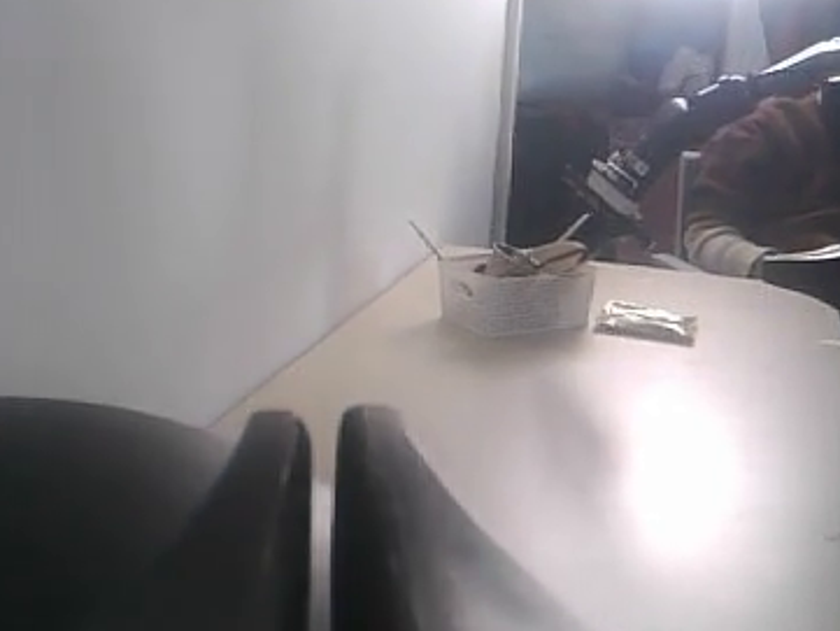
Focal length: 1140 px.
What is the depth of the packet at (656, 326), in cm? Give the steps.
Real span ≈ 11.8 cm
Edges: (599, 315), (695, 334)
Span in pixels = √((695 - 599)² + (334 - 315)²) = 98 px
Distance = focal length · real span / span in pixels = 1140 · 11.8 / 98 = 137.3 cm
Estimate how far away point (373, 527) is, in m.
0.090
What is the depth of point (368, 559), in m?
0.086
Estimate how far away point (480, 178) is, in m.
1.971
